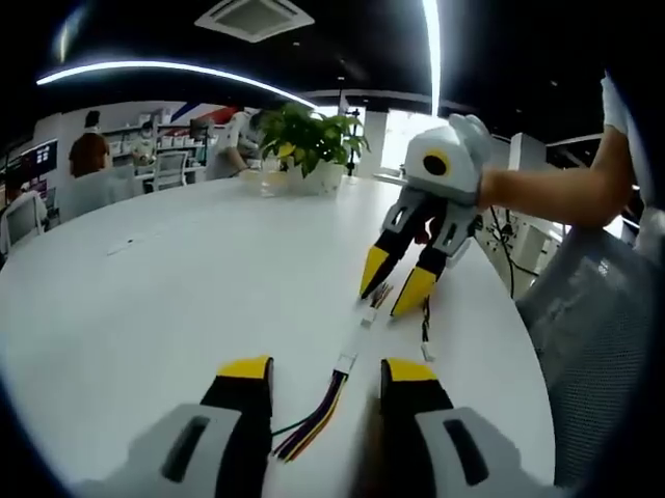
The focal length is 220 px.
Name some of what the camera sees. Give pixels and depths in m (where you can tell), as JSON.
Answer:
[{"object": "grey mesh chair", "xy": [603, 342]}, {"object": "white table", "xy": [156, 291], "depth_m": 0.175}, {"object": "potted plant", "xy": [307, 140], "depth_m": 0.616}]

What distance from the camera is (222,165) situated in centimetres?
130.7

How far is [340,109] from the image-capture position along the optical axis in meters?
1.753

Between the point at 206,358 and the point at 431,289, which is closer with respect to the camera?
the point at 206,358

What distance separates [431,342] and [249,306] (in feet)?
0.538

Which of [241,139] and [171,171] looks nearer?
[241,139]

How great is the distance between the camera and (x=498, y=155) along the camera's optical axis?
3.618m

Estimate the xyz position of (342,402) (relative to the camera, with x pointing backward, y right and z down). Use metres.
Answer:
(-0.114, 0.007, 0.089)

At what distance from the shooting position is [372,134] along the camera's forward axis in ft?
15.221

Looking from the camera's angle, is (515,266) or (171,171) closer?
(171,171)

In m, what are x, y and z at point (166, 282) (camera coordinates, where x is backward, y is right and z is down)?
(-0.192, -0.180, 0.028)

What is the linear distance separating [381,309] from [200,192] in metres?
0.764

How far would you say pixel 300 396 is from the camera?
0.114m

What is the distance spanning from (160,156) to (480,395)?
3129mm

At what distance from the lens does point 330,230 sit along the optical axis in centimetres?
40.3

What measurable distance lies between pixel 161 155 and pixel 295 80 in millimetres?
3683

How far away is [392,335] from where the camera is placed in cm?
17.3

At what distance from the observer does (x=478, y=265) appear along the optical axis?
346mm
